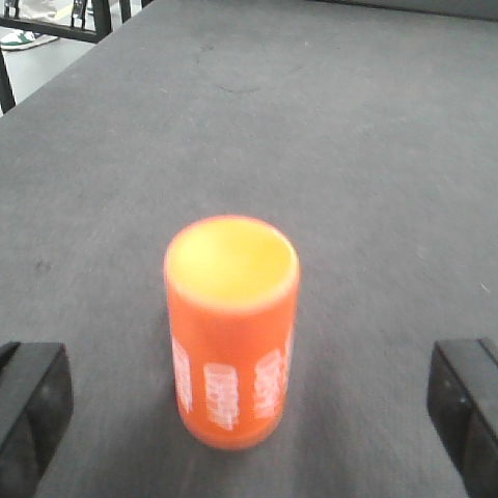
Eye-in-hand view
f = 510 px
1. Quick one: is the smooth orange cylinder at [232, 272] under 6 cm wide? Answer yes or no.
Yes.
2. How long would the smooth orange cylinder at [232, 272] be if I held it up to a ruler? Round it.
9 cm.
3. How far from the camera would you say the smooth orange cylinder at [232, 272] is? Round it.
16 cm.
